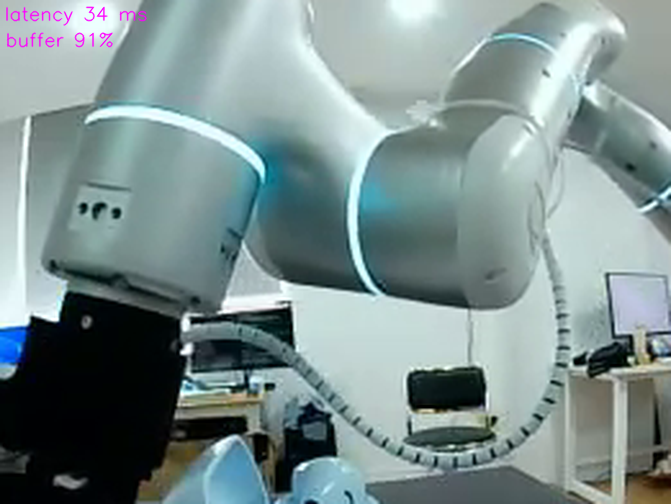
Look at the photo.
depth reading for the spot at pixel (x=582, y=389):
270 centimeters
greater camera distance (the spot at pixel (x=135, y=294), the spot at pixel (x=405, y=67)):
the spot at pixel (x=405, y=67)
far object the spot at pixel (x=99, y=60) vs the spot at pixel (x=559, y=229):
the spot at pixel (x=559, y=229)
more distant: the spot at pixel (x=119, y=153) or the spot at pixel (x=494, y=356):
the spot at pixel (x=494, y=356)
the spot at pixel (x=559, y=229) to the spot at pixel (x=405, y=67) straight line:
127 centimeters
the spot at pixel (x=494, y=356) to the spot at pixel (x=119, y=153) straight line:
286 centimeters
